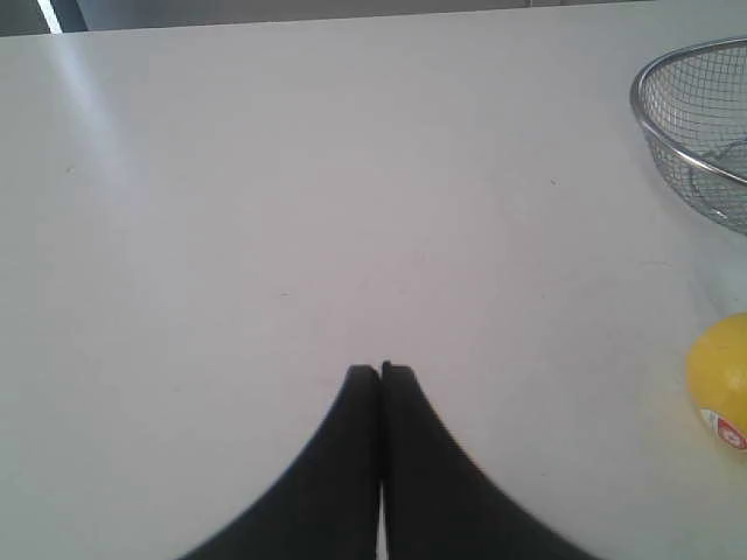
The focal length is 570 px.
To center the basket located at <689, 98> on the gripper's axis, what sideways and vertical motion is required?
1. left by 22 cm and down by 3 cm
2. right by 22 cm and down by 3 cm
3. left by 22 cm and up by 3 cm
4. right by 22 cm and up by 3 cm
4

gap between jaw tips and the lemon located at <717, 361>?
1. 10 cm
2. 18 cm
2

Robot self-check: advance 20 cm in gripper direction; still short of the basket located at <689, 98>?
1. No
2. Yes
2

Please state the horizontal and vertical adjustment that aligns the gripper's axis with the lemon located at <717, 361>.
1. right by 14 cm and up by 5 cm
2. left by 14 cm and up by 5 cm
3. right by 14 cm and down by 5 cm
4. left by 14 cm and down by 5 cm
3

